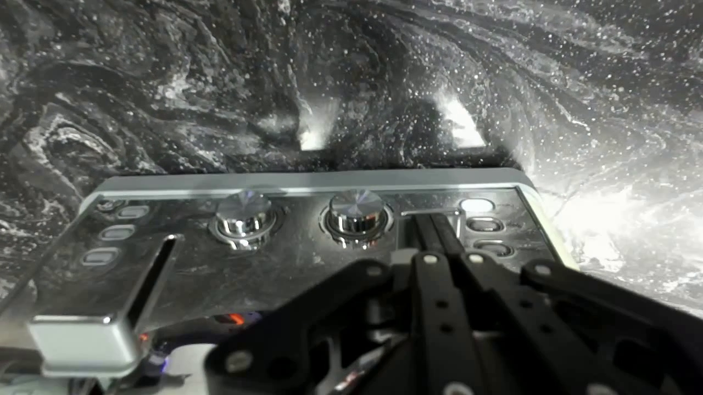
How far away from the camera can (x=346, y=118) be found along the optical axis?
0.777ft

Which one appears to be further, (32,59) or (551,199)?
(551,199)

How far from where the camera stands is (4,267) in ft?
0.993

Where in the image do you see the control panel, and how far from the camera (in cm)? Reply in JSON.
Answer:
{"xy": [285, 269], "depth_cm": 18.2}

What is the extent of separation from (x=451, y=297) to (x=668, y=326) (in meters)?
0.051

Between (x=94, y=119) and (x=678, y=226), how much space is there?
384 mm

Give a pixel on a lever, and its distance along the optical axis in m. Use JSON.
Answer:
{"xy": [84, 342], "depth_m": 0.129}

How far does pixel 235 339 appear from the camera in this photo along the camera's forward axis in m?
0.092

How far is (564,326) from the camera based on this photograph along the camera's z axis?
9.0 cm

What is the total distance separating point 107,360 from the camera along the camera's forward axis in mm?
133

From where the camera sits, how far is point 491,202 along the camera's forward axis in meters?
0.210

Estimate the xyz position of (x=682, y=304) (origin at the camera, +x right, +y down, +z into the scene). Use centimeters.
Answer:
(25.8, 8.3, 31.8)

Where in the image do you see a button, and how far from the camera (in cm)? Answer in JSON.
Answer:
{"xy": [476, 206], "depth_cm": 20.7}

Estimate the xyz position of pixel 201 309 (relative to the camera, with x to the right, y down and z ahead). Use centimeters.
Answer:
(-6.2, 4.5, 16.4)

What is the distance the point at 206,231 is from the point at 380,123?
11.4cm

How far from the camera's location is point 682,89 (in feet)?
0.745

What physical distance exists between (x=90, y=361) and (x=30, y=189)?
192 millimetres

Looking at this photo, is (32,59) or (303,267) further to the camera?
(32,59)

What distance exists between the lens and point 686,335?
0.304 ft

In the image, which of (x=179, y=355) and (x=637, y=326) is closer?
(x=637, y=326)
